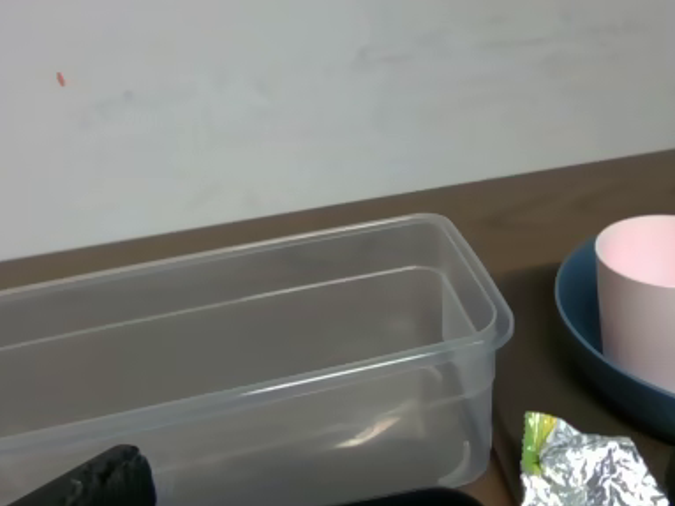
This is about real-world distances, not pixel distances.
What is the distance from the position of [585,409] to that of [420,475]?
0.351 ft

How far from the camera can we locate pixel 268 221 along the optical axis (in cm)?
61.3

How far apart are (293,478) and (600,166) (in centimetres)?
50.6

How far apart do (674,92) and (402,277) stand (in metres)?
0.444

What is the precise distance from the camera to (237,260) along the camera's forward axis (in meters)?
0.339

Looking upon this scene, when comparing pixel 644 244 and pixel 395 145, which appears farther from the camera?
pixel 395 145

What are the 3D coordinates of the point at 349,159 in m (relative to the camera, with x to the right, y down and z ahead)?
(0.015, -0.096, 0.598)

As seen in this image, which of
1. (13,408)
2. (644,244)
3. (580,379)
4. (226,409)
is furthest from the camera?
(13,408)

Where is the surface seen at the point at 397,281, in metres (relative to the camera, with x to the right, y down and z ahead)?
(0.038, 0.018, 0.353)

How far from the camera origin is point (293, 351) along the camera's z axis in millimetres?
372

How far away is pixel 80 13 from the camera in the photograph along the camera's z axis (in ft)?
1.712

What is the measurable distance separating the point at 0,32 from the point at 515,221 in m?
0.477

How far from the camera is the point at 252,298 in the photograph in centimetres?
35.1

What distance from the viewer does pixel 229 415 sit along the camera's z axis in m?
0.227

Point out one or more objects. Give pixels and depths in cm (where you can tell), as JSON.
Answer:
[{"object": "pink cup", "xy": [668, 297], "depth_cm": 25.2}, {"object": "clear tub", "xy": [173, 376]}]

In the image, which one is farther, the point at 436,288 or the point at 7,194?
the point at 7,194

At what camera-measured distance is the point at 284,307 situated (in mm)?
356

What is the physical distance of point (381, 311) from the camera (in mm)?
363
